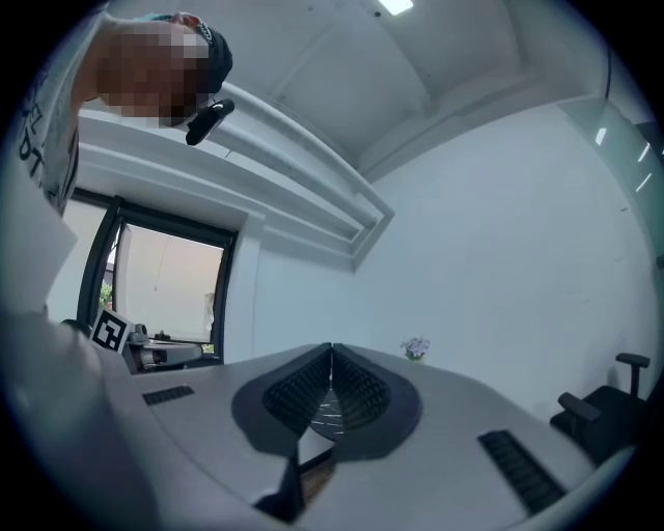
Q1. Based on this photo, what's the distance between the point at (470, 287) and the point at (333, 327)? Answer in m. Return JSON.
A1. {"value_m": 1.018}

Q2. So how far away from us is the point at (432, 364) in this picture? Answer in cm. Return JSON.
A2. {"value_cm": 86.8}

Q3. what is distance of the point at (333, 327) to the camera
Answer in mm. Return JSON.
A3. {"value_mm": 1191}

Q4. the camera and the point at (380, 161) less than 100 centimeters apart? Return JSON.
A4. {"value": false}

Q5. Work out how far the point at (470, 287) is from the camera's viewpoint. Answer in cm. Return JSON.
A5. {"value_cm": 80.8}

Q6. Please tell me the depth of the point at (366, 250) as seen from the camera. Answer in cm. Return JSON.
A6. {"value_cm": 148.5}

